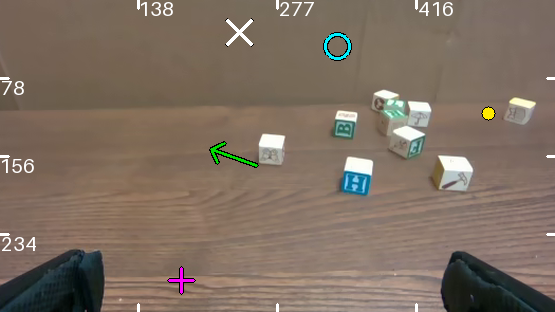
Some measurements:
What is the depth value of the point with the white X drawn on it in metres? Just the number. 0.579
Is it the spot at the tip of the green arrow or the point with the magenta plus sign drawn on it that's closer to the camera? point with the magenta plus sign drawn on it
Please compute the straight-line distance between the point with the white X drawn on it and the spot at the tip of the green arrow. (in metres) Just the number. 0.224
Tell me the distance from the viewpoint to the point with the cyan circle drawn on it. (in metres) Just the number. 0.590
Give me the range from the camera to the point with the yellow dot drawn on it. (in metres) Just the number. 0.599
